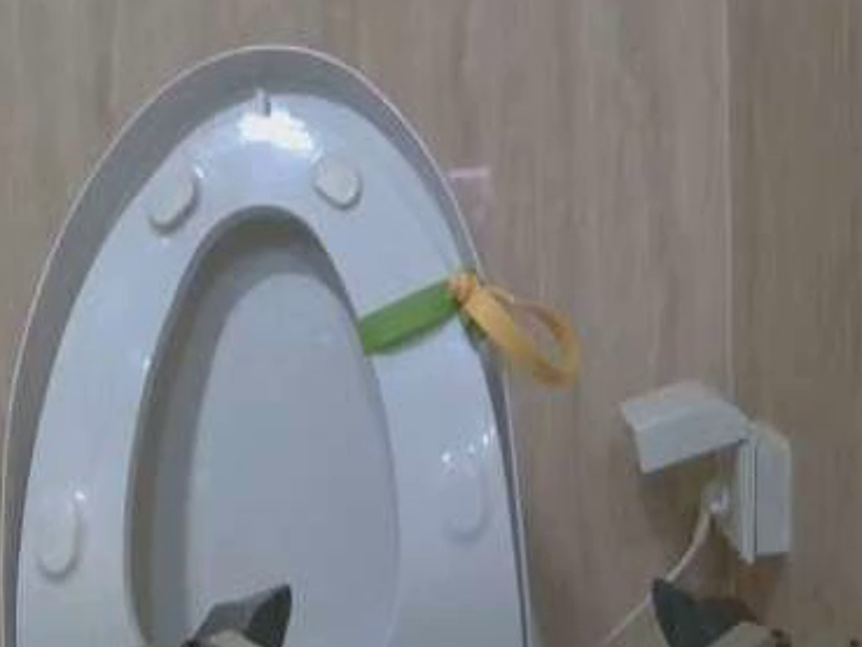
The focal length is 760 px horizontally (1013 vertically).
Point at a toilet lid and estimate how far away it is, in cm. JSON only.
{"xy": [213, 447], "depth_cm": 62.1}
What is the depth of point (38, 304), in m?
0.581
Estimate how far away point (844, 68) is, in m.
0.638
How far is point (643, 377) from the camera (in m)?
0.917
